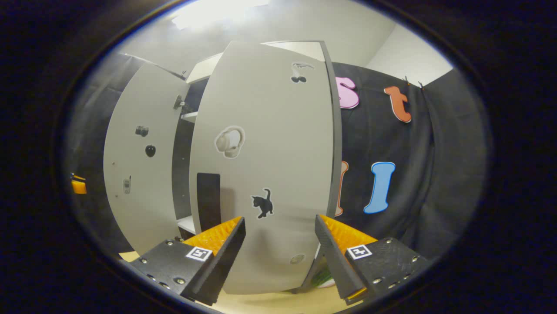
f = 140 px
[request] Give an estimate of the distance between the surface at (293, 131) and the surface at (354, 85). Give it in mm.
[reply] 631 millimetres
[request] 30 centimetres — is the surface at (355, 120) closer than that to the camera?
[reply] no
